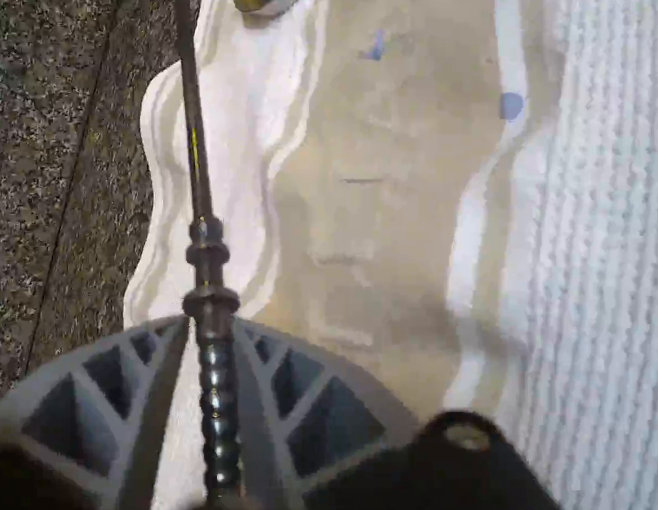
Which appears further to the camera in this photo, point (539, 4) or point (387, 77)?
point (387, 77)

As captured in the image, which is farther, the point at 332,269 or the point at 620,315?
the point at 332,269

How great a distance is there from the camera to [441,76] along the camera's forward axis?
0.16m

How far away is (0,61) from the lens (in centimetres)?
46.0

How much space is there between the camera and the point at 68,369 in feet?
0.30

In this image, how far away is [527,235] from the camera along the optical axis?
129 millimetres

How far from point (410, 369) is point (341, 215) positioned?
5.4cm

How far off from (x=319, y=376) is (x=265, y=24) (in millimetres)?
198

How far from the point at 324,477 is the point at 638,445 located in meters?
0.06

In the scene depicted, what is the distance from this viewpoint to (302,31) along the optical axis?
0.22 meters

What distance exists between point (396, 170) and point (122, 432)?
111mm

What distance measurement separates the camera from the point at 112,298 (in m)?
0.35

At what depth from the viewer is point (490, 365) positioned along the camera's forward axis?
0.432 feet

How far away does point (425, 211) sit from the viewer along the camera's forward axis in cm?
15.4

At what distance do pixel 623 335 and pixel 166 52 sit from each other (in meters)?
0.35

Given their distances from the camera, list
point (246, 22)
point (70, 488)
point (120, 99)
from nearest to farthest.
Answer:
point (70, 488) < point (246, 22) < point (120, 99)

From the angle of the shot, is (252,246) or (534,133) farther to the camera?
(252,246)

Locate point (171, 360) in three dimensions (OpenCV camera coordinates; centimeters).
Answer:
(-2.9, 2.1, 10.6)

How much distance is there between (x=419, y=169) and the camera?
0.524 feet

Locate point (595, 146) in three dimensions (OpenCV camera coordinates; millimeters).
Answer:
(57, -22, 121)

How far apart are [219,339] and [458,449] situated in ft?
0.16

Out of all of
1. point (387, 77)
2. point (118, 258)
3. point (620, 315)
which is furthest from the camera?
point (118, 258)

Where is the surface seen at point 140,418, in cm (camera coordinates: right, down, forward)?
(-2.9, 2.7, 8.5)
